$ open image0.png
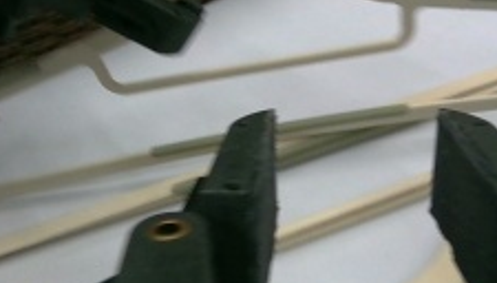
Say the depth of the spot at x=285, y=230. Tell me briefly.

It's roughly 243 millimeters from the lens.

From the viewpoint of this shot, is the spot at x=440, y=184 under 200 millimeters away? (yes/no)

yes

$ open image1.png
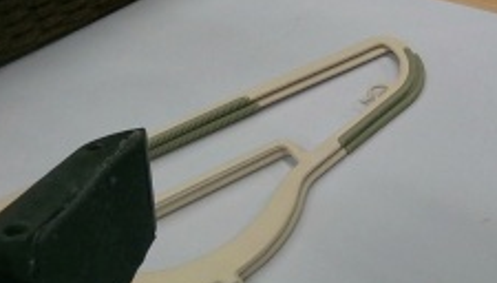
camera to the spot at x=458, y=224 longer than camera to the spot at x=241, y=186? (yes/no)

no

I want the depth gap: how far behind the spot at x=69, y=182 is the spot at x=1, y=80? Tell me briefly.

353 millimeters, approximately.

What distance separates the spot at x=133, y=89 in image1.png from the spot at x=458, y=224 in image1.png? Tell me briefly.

It's about 264 millimeters.

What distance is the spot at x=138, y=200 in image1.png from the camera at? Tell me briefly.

Depth: 94 millimeters.

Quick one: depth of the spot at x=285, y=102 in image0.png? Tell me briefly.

Maybe 319 millimeters.

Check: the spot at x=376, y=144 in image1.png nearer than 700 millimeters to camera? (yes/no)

yes

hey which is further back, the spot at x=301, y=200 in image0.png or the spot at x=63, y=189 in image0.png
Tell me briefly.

The spot at x=63, y=189 in image0.png, it's more distant.

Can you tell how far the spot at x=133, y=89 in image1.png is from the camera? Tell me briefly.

It's 394 millimeters away.

